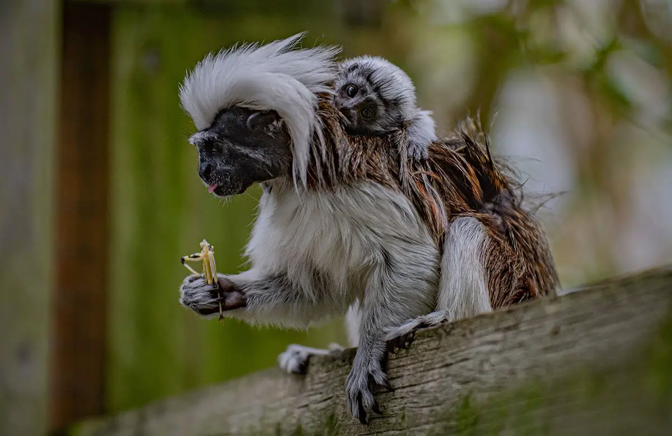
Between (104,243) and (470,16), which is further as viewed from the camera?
(470,16)

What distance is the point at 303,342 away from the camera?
354 cm

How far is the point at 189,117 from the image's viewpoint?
3.10 metres

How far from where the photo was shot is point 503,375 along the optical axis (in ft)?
5.76

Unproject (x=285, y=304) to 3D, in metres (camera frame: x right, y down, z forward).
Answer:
(-0.20, 0.34, 2.93)

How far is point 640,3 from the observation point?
13.1ft

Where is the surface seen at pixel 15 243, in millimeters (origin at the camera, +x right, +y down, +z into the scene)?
(-1506, 118, 3479)

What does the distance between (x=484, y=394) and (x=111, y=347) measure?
7.62 feet

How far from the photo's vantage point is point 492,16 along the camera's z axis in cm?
402

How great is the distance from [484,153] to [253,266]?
3.29 ft

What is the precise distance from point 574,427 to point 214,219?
221 centimetres

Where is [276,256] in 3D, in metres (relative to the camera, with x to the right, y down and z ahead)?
(-0.22, 0.14, 2.71)

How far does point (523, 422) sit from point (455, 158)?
117 cm

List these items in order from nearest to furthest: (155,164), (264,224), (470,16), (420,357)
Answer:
(420,357) < (264,224) < (155,164) < (470,16)

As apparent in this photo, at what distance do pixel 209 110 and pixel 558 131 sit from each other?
12.3ft

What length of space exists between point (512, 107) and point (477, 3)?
130cm

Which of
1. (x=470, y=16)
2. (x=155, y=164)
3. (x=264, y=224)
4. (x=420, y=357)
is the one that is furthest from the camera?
(x=470, y=16)

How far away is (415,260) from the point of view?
2365 millimetres

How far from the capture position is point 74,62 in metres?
3.77

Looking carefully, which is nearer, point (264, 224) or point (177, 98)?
point (264, 224)

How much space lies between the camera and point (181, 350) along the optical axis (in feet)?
11.3

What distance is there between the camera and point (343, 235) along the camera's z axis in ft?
7.91

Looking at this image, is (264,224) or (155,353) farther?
(155,353)
